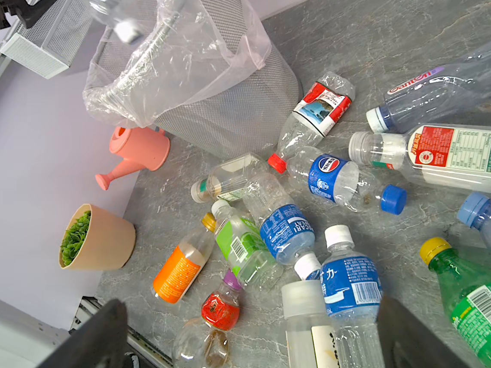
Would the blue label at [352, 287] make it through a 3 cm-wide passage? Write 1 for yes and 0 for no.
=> 0
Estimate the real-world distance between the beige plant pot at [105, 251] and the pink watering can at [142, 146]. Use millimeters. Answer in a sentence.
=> The pink watering can at [142, 146] lies at a distance from the beige plant pot at [105, 251] of about 242 mm.
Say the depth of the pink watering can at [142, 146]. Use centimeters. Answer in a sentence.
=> From the viewpoint of this photo, the pink watering can at [142, 146] is 72.7 cm away.
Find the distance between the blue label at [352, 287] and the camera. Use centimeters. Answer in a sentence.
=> The camera is separated from the blue label at [352, 287] by 30.1 cm.
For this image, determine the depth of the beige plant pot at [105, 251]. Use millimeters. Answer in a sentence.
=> In this image, the depth of the beige plant pot at [105, 251] is roughly 648 mm.
